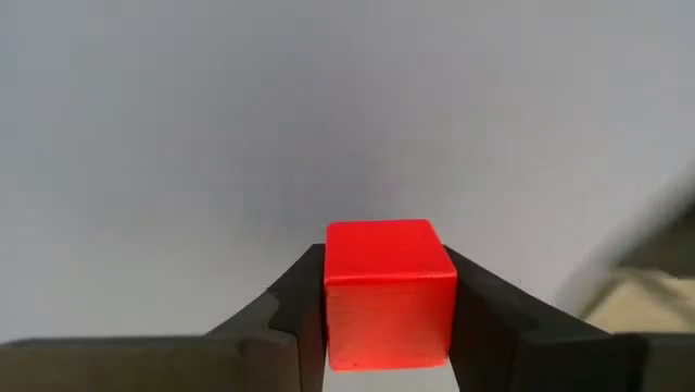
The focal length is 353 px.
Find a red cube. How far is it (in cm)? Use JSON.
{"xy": [388, 294], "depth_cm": 7.6}
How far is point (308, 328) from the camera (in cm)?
6.7
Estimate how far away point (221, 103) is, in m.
0.099
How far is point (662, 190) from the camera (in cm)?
16.8
